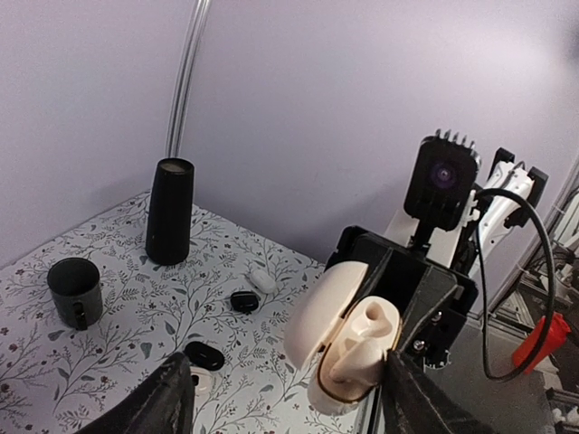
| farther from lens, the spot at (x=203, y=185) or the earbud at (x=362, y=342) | the spot at (x=203, y=185) |
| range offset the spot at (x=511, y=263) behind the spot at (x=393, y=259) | 0.480 m |
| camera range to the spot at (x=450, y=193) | 0.155 m |
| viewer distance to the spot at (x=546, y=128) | 0.513 m |
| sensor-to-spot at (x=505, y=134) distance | 0.558 m |
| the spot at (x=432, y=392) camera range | 0.065 m |
